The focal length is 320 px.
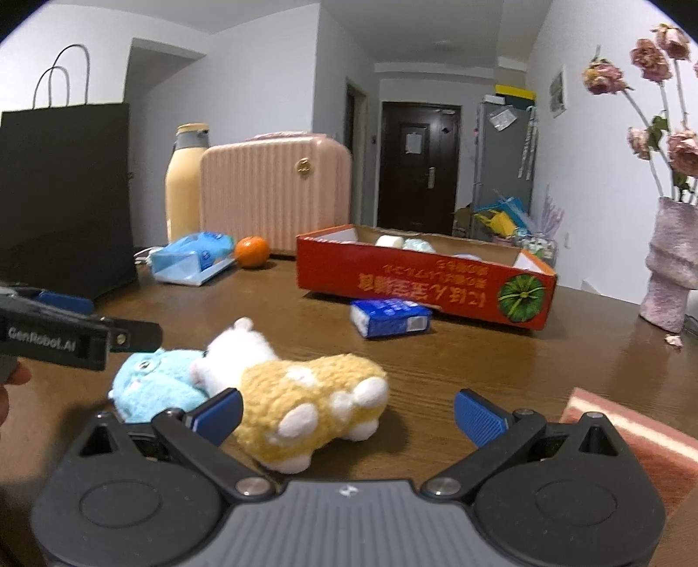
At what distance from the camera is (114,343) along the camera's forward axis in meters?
0.13

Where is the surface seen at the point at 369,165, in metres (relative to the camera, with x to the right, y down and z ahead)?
(0.268, -2.054, 4.167)

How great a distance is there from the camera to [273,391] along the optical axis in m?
0.16

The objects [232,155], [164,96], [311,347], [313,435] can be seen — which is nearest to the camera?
[313,435]

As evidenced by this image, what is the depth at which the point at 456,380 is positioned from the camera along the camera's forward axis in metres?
0.27

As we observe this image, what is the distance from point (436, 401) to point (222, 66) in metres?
3.68

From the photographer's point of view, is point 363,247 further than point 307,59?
No

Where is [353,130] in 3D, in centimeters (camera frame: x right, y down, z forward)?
(4.8, -236.3, 370.5)

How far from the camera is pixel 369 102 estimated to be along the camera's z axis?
3.70m

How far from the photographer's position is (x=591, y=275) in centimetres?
118.0

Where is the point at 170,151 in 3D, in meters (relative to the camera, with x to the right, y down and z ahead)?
(-2.056, -1.870, 2.972)

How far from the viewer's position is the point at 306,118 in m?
2.46

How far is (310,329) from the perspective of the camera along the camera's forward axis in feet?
1.16

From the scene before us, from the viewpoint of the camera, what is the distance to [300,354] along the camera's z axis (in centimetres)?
30.3

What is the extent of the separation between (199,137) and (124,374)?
65.2 cm

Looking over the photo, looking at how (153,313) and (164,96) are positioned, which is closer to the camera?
(153,313)

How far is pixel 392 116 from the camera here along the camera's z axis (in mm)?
4127

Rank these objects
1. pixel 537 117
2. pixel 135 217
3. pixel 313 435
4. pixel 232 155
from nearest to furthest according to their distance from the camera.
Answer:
pixel 313 435 < pixel 232 155 < pixel 537 117 < pixel 135 217

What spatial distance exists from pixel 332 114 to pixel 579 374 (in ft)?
10.83

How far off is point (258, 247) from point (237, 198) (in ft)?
0.44

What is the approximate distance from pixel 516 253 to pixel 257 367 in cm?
50.3

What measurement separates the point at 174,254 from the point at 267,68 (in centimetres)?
295.1
